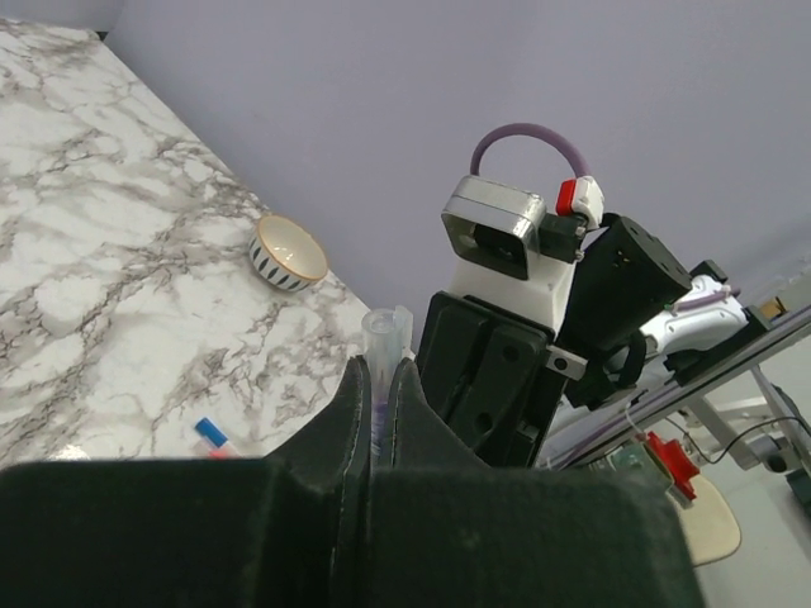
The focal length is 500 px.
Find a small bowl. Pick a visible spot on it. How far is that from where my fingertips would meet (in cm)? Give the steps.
Where the fingertips would meet: at (387, 372), depth: about 14.9 cm
Small bowl: at (302, 269), depth: about 69.3 cm
Ahead = object depth - fingertip depth = 69.3 - 14.9 = 54.4 cm
Right of the fingertips: about -14.3 cm
Down from the fingertips: about -7.6 cm
Straight-line distance = sqrt(ahead^2 + right^2 + down^2) = sqrt(54.4^2 + (-14.3)^2 + (-7.6)^2) = 56.8 cm
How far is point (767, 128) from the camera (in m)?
0.671
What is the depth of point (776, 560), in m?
2.168
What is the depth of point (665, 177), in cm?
71.8
